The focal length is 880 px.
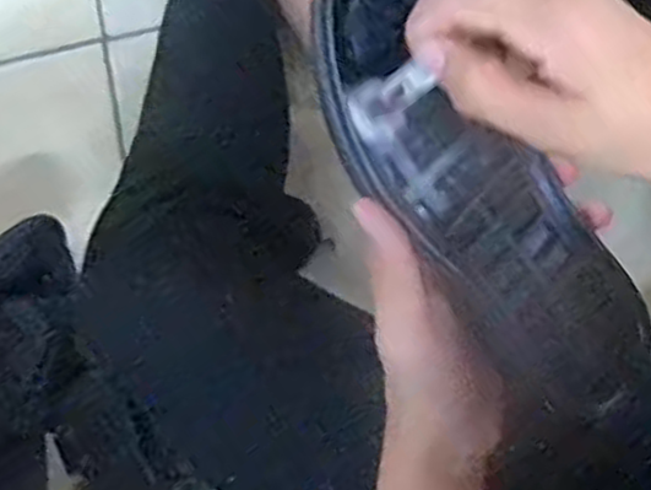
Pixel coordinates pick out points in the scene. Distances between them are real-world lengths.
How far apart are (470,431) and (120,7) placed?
66.7 centimetres

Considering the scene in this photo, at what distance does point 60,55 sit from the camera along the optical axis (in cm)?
92.4

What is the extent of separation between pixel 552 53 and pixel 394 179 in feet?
0.349

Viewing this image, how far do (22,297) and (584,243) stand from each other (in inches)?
21.07

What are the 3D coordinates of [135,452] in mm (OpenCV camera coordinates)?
(-159, 176, 848)

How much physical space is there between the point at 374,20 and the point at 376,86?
0.114 ft

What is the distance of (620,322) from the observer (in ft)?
1.401

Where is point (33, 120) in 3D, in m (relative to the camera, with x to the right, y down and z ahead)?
(-0.284, -0.128, 0.931)

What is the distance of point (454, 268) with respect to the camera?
1.296ft

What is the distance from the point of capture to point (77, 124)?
94.4cm

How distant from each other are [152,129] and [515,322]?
46.2 cm

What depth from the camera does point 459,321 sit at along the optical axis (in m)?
0.399

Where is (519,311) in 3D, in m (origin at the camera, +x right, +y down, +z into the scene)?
(0.091, 0.031, 0.411)

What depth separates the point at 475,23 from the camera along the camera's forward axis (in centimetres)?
31.2

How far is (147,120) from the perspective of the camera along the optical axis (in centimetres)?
78.7

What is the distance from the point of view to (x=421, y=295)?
1.230ft

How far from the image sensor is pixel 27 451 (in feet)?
2.746
